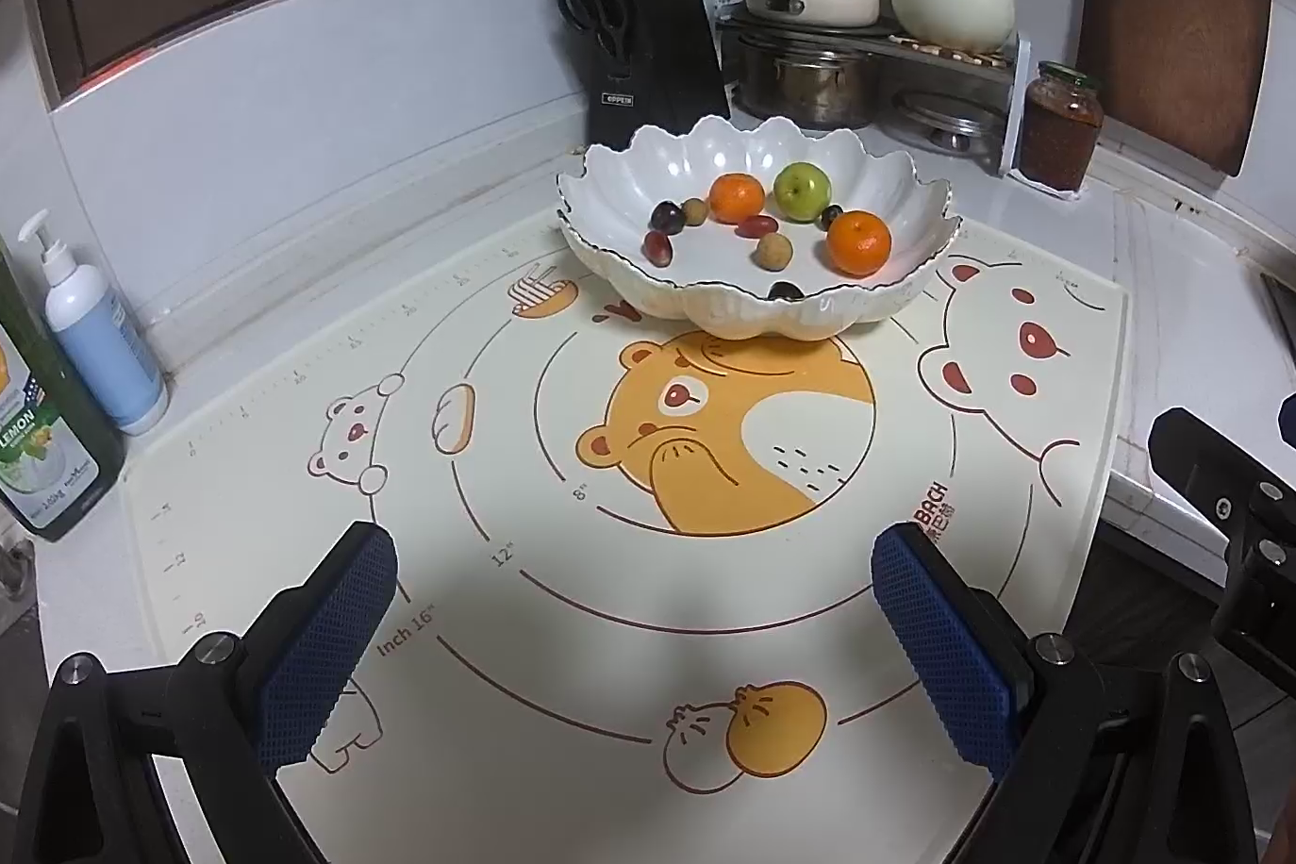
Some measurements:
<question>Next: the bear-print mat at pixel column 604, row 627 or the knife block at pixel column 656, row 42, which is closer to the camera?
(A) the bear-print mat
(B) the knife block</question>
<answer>(A) the bear-print mat</answer>
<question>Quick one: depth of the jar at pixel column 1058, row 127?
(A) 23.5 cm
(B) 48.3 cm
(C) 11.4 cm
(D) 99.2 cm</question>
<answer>(B) 48.3 cm</answer>
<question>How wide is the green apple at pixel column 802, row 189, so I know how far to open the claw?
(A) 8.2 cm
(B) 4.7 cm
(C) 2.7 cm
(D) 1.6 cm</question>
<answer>(B) 4.7 cm</answer>
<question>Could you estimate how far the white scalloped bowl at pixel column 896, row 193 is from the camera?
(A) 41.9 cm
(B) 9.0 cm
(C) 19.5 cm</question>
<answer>(A) 41.9 cm</answer>
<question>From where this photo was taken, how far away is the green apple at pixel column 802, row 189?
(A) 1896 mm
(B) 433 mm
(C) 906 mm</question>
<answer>(B) 433 mm</answer>
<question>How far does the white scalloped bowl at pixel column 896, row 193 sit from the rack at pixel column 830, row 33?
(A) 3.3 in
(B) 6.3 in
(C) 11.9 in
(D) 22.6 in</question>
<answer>(C) 11.9 in</answer>
